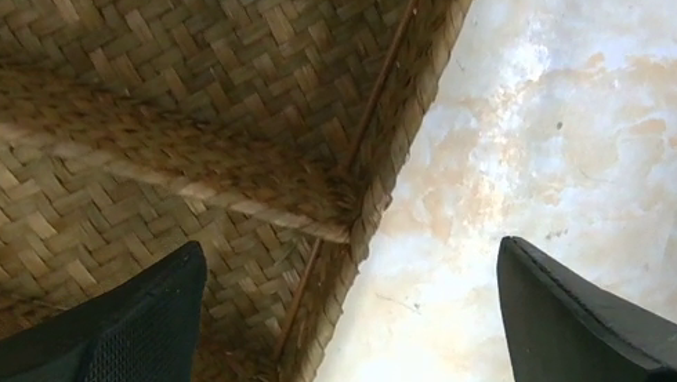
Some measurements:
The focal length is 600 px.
the point at (524, 119) depth from viewpoint (inches): 8.4
the point at (438, 324) depth from viewpoint (inches): 9.6
the point at (564, 247) depth from viewpoint (inches): 9.3
the point at (212, 106) depth from viewpoint (inches): 7.9
the point at (296, 109) depth from viewpoint (inches): 8.0
